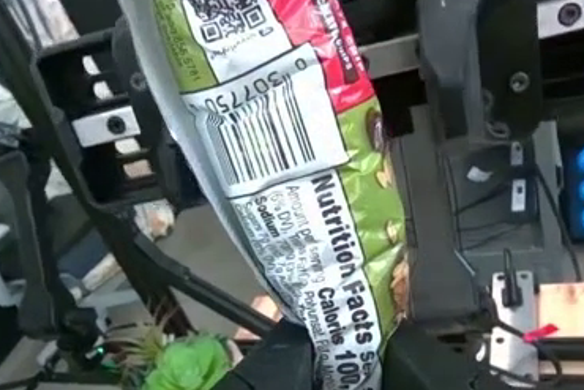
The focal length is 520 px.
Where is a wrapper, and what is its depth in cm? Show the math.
Position in the image: (284, 150)
Opposite edges: (234, 238), (392, 171)
Apparent size = sqrt((392 - 234)^2 + (238 - 171)^2) = 172 px
Real size: about 2.7 cm
Distance from the camera = focal length * real size / apparent size = 520 * 2.7 / 172 = 8.2 cm
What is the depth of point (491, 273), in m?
0.747
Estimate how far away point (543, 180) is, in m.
1.533
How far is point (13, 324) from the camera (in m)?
2.631
